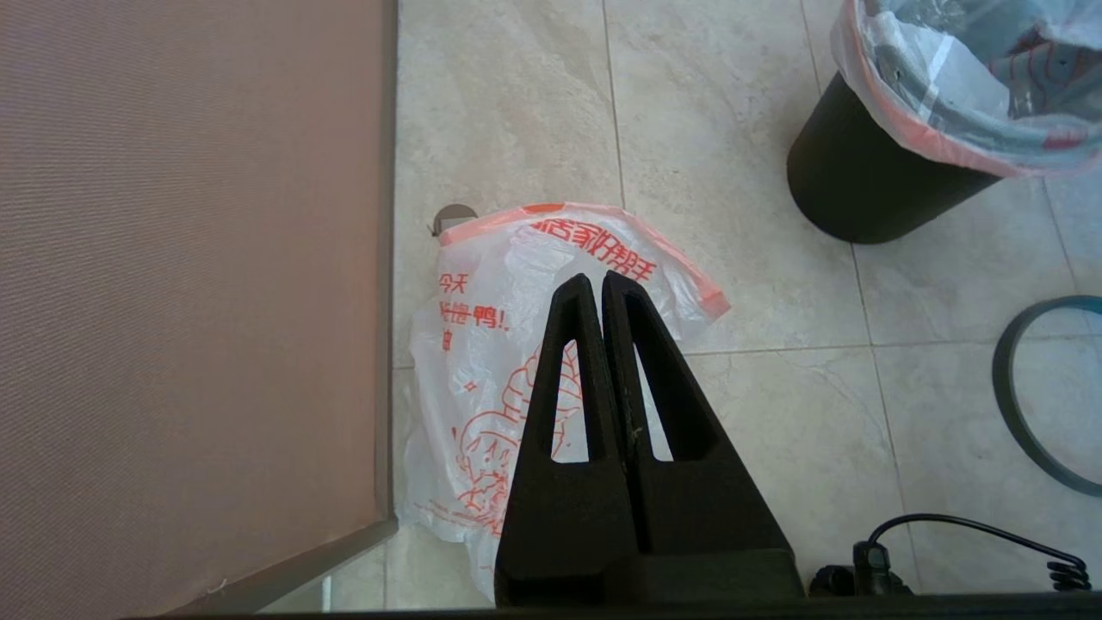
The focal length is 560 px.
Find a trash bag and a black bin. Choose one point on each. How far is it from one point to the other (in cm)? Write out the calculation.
Trash bag: at (518, 251), depth: about 50.0 cm
Black bin: at (870, 188), depth: about 64.2 cm
Difference across the image: about 41.0 cm
Depth difference = 64.2 - 50.0 = 14.2 cm
Total distance = sqrt(difference across the image^2 + depth difference^2) = sqrt(41.0^2 + 14.2^2) = 43.4 cm
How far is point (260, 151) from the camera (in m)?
0.40
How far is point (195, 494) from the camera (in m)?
0.31
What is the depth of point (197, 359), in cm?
31.9
